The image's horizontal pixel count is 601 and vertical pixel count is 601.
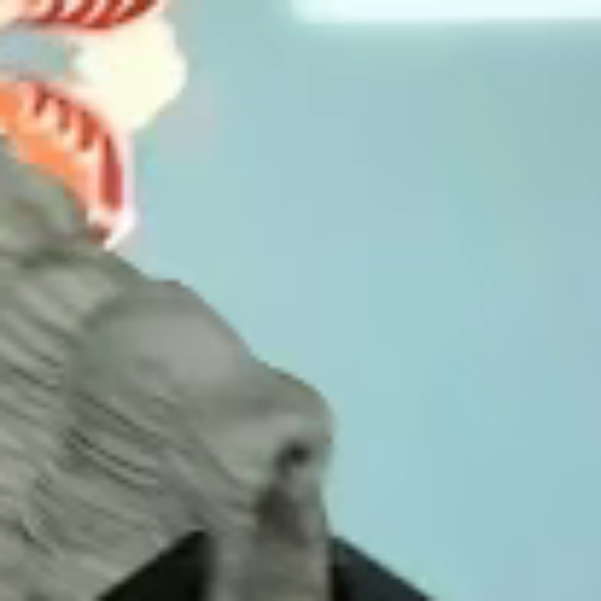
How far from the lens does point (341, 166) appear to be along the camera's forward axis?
17.33 inches

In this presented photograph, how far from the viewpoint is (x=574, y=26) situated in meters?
0.437

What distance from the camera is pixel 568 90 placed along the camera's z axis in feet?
1.428

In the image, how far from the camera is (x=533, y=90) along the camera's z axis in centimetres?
43.6

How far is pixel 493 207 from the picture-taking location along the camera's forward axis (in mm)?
434

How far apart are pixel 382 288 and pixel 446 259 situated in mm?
22

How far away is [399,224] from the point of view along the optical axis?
437 millimetres

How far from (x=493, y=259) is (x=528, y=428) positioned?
5.5cm

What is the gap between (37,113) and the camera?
45.1 centimetres

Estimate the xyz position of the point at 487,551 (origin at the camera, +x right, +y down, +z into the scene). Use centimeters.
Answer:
(6.0, 8.0, 42.3)

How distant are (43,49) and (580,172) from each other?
18.1 cm

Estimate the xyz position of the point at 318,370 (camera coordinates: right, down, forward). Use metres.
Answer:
(0.006, 0.023, 0.434)

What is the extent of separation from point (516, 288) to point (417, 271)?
0.032 metres

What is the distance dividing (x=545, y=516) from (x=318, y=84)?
0.157 meters

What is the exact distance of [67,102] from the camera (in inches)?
17.73

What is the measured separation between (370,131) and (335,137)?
0.45 inches

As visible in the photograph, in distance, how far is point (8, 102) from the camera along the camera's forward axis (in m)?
0.452

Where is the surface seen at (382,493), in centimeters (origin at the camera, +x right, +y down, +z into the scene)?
(2.6, 6.2, 42.8)
